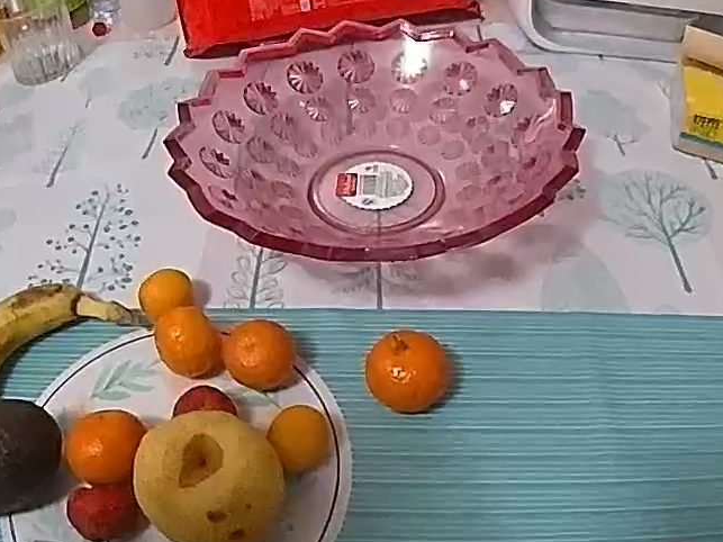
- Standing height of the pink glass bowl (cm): 6
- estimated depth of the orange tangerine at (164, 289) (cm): 41
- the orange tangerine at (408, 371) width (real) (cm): 5
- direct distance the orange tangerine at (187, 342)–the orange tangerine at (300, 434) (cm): 9
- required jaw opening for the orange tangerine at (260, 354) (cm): 4
